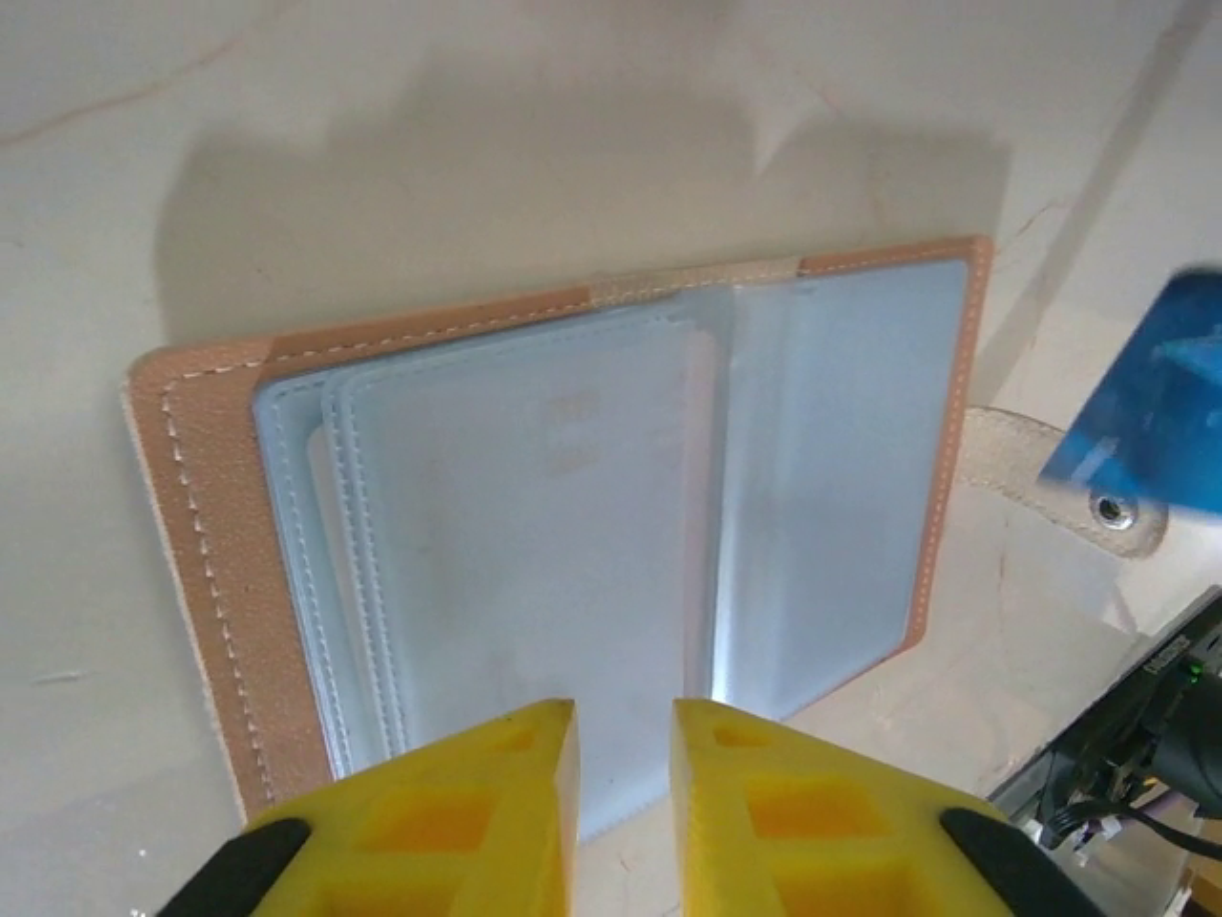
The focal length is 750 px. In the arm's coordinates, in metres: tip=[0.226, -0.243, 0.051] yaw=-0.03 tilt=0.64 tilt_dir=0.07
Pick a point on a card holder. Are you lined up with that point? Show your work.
Card holder: at (625, 495)
Where the gripper would land if lowered vertically: (516, 635)
Gap right in the image ≈ 0.021 m
Gap up in the image ≈ 0.018 m
Image right, in the arm's axes = (cos(yaw), sin(yaw)) = (cos(-0.03), sin(-0.03)) = (1.000, -0.030)
Image up, in the arm's axes = (-sin(yaw), cos(yaw)) = (0.030, 1.000)
Move = gap right × image right + gap up × image up = 0.021 × (1.000, -0.030) + 0.018 × (0.030, 1.000) = (0.022, 0.017) m
Target = tip + move = (0.226, -0.243) + (0.022, 0.017) = (0.248, -0.226) m
Distance to move = √(0.022² + 0.017²) = 0.028 m
Lined up (within 0.02 m)? 0.028 ≥ 0.02, so no
